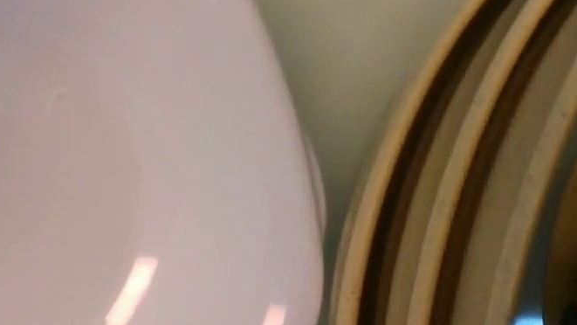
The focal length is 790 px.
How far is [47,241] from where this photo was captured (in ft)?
0.505

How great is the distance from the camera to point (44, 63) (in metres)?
0.149

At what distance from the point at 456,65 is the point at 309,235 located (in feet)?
0.146

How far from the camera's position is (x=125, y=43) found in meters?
0.149

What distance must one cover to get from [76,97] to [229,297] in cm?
4.9

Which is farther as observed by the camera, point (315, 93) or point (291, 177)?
point (315, 93)

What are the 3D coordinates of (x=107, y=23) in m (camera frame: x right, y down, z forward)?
(-0.033, -0.025, 0.147)

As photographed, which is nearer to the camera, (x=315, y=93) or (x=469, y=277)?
(x=469, y=277)

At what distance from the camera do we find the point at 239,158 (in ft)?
0.516

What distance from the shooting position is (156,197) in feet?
0.528

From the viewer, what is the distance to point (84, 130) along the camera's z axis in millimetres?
155

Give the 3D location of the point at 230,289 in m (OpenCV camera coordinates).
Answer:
(-0.011, 0.026, 0.159)

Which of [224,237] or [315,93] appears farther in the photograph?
[315,93]

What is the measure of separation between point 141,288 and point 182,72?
0.045 m

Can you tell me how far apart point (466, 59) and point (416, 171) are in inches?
0.95

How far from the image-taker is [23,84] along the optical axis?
5.85 inches

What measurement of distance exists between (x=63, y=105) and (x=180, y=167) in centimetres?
2.5

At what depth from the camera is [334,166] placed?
23.3 centimetres

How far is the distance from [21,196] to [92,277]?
2.1 cm

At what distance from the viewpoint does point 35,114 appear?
151 mm

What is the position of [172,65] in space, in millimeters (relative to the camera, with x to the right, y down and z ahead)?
(-22, -18, 152)
